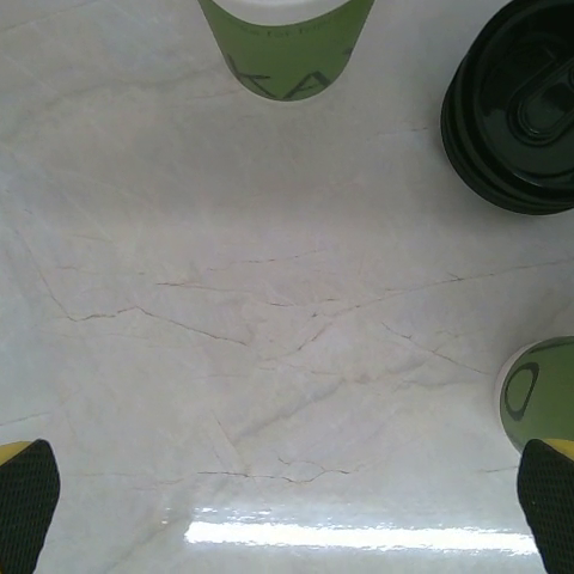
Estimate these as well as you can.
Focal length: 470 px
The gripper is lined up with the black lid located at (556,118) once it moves 12.2 cm to the right and 4.9 cm up.
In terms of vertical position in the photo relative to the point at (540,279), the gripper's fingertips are further down.
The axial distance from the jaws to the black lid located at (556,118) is 15.2 cm.
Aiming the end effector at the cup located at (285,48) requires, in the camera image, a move up.
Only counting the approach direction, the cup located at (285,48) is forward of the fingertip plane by 12.3 cm.
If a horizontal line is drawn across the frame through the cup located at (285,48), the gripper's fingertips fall below it.
